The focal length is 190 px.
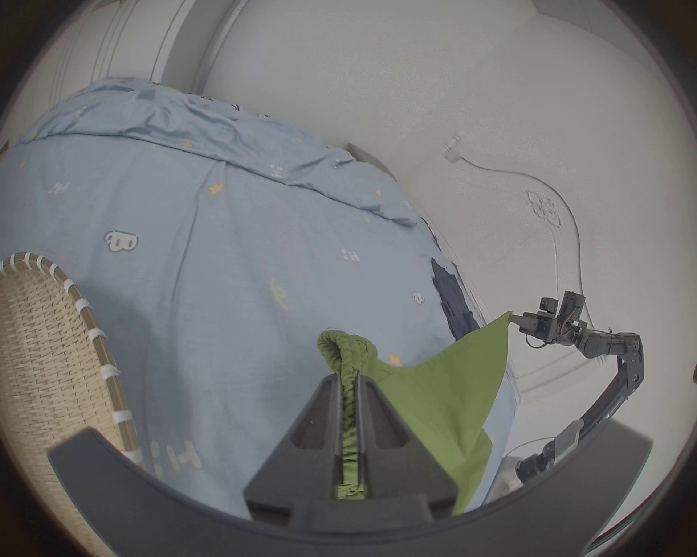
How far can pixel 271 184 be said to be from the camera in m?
0.39

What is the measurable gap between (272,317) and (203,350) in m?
0.09

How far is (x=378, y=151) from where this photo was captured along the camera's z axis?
1416 mm

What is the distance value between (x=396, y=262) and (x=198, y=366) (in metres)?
0.51

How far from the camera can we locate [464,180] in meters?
0.90

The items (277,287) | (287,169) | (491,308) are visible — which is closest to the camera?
(277,287)

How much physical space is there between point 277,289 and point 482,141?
4.373 ft

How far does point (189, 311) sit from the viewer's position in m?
0.17

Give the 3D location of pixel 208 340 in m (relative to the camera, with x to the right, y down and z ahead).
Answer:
(-0.151, 0.067, 0.169)

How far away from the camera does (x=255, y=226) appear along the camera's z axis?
29.7 centimetres

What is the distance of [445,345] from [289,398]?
0.42 meters

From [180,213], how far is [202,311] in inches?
6.59

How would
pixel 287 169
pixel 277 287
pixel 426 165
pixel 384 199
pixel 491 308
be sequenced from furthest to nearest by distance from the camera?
1. pixel 426 165
2. pixel 491 308
3. pixel 384 199
4. pixel 287 169
5. pixel 277 287

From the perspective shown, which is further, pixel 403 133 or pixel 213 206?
pixel 403 133

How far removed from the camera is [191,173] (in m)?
0.26

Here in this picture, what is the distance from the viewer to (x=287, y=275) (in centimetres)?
28.4

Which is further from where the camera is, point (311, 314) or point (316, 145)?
point (316, 145)

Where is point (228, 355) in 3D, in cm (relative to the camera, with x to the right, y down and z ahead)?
(-12.9, 8.3, 17.4)

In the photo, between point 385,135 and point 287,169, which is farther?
point 385,135

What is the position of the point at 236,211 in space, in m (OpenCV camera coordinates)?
(-0.194, -0.116, 0.288)

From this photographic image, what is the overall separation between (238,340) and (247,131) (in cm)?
49.5

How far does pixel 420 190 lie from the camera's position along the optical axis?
1.14 metres

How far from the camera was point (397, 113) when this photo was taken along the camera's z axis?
115.9 cm
